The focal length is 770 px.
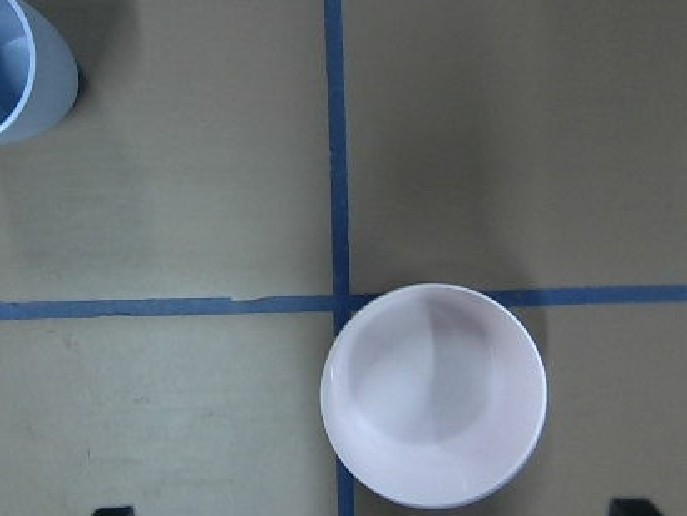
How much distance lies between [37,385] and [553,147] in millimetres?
329

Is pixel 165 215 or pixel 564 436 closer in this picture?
pixel 165 215

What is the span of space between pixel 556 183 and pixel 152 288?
240 millimetres

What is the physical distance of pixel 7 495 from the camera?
0.46 meters

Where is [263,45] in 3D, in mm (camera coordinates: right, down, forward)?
(-45, -119, 427)

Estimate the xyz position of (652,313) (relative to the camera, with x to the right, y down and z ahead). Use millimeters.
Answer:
(180, 32, 458)

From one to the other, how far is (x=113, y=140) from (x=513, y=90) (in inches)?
8.94

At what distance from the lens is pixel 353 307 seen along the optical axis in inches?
17.74

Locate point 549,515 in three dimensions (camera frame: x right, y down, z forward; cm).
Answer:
(12.3, 15.4, 47.3)

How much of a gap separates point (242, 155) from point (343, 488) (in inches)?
8.12

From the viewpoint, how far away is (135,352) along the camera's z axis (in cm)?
44.7

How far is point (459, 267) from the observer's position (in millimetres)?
449

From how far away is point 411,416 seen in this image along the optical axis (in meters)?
0.46

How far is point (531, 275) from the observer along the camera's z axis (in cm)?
45.2

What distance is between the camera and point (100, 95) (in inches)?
16.81

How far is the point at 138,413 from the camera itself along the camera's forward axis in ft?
1.48

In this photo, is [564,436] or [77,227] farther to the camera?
[564,436]

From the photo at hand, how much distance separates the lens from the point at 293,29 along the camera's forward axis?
0.43 m

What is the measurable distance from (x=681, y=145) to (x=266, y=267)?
9.66 inches

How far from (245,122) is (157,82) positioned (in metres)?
0.05
